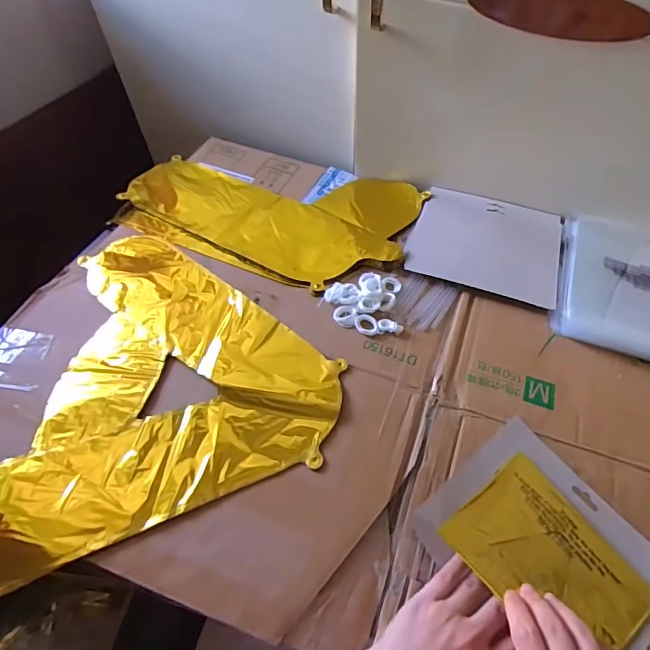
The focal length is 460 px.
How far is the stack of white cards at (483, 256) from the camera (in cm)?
63.5
